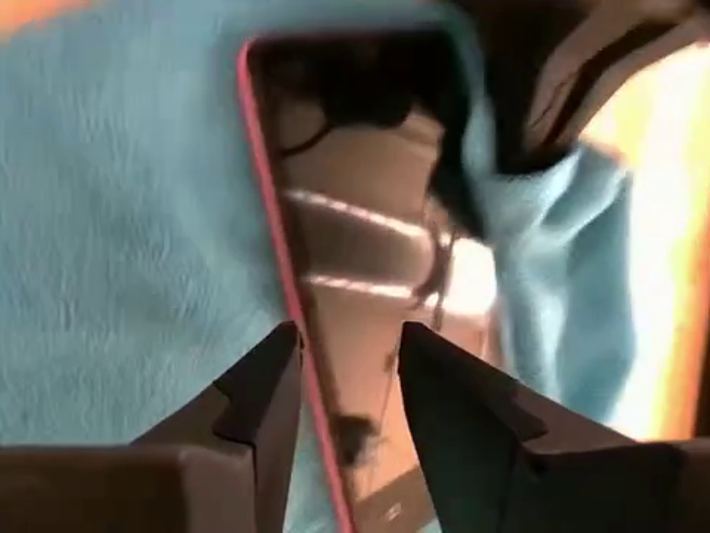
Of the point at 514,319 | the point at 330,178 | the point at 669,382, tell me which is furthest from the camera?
the point at 669,382

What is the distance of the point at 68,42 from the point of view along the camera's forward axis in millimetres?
100

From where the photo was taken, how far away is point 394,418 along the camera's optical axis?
6.56 inches

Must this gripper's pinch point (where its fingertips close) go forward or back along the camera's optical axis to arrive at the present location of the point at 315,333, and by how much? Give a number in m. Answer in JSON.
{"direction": "forward", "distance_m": 0.035}

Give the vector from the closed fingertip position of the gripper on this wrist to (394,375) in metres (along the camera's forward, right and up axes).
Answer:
(0.056, 0.012, -0.019)

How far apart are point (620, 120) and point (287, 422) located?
0.233 m

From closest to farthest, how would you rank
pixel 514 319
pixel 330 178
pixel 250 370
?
pixel 250 370
pixel 330 178
pixel 514 319

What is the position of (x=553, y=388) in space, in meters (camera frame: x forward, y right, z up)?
(0.223, 0.089, -0.055)

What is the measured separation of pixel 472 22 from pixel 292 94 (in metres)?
0.060

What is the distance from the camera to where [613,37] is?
0.143 meters

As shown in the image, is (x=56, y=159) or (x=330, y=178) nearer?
(x=56, y=159)

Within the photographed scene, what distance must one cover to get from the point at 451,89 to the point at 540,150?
0.035 m

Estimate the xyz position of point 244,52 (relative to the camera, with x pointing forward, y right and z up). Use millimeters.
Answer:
(125, -29, 57)

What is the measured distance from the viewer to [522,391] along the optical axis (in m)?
0.074

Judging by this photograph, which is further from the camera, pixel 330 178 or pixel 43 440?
pixel 330 178

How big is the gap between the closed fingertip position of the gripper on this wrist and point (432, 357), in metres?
0.027

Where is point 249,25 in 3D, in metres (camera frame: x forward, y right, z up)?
(0.125, -0.028, 0.064)

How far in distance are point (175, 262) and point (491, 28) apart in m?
0.108

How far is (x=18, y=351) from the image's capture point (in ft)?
0.322

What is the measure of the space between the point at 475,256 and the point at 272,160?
0.090 meters

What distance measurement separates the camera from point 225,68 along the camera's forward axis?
0.122m

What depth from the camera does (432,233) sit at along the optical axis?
17.1cm

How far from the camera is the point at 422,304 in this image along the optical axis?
0.559 feet

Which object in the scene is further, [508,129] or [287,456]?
[508,129]

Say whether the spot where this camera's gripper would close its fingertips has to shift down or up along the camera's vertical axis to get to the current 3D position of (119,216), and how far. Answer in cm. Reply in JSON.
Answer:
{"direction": "up", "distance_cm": 3.0}

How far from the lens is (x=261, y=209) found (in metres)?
0.131

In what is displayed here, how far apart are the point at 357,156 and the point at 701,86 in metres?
0.254
